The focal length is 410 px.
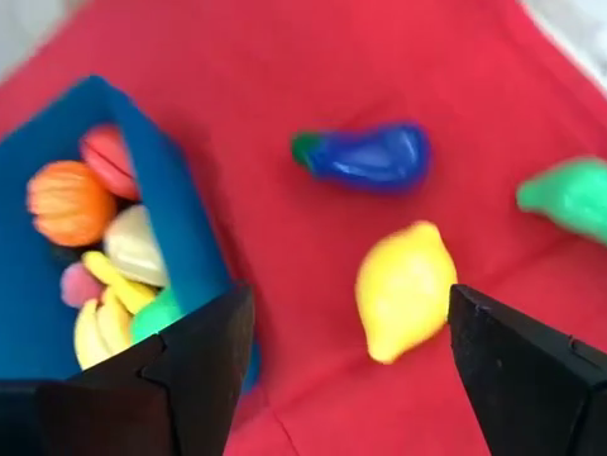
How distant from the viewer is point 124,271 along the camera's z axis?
0.226 m

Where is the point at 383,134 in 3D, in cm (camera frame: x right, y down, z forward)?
(3.7, -4.3, 19.0)

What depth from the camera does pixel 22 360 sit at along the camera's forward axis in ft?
0.736

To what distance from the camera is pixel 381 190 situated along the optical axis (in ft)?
0.656

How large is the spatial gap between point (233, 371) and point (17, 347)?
0.202 meters

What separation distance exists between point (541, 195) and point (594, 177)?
2.0 centimetres

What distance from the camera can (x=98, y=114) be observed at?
0.768 ft

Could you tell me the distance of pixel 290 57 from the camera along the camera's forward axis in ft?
0.824

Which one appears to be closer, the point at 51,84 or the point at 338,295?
the point at 338,295

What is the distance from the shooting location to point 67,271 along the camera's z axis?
0.249 m

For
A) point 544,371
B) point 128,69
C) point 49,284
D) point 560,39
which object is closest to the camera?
point 544,371

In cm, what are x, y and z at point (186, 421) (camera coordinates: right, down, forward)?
(-1.8, 3.0, 6.4)

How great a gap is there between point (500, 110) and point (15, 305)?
28.4 cm

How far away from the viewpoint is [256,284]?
0.226 meters

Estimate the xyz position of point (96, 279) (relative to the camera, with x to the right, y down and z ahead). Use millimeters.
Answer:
(-123, 31, 247)

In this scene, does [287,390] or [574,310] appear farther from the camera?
[287,390]

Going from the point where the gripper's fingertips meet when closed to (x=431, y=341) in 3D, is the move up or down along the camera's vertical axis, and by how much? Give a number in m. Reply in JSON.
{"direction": "down", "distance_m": 0.032}

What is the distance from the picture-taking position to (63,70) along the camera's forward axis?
0.326 m

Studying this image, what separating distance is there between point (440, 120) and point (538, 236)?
7.4 centimetres

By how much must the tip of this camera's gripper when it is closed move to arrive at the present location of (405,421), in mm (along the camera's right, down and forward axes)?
(32, 66, 70)

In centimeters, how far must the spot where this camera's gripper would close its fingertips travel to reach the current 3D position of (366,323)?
6.9

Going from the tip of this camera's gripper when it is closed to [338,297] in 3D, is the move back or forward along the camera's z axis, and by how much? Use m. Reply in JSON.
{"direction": "forward", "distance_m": 0.098}

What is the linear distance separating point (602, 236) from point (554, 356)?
127 mm

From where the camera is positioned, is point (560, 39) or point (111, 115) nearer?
point (560, 39)

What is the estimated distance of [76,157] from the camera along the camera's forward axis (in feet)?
0.827

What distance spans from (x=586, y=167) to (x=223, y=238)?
0.597 ft

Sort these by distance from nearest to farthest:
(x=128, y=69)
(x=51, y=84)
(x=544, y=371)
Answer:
(x=544, y=371) → (x=128, y=69) → (x=51, y=84)
